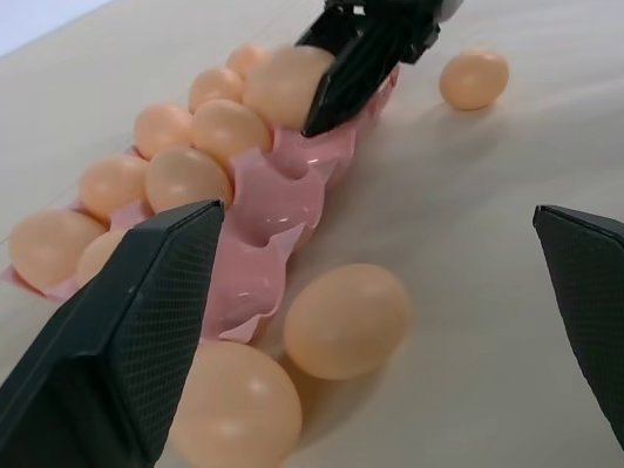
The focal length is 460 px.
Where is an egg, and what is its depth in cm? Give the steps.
Pixel: (345, 324)
Edge pixels: (287, 352), (406, 293)
Size in pixels = √((406 - 287)² + (352 - 293)²) = 133 px
Physical size ≈ 5.1 cm
Depth = focal length · physical size / size in pixels = 460 · 5.1 / 133 = 17.6 cm
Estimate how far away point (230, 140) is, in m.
0.237
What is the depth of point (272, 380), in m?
0.158
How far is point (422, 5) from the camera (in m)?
0.231
